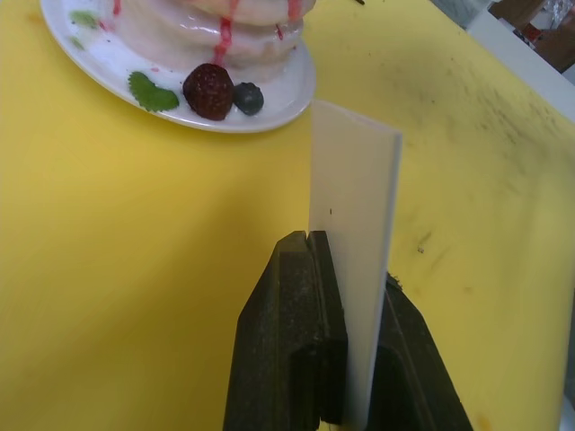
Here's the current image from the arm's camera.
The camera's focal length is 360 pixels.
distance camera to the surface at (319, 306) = 64 millimetres.
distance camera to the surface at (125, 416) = 88 millimetres.
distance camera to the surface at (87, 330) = 94 millimetres.
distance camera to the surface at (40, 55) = 132 millimetres.
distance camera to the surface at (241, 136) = 154 millimetres.
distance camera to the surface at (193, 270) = 113 millimetres.
